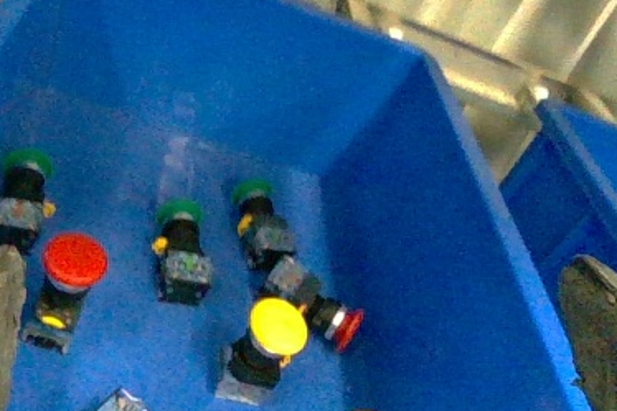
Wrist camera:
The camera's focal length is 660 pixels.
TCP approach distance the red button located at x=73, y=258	24 centimeters
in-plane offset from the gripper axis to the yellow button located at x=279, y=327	right: 2 centimeters and down: 25 centimeters
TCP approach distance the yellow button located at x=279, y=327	23 centimeters
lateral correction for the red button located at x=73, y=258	left
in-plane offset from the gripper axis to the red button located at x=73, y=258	left: 11 centimeters and down: 20 centimeters
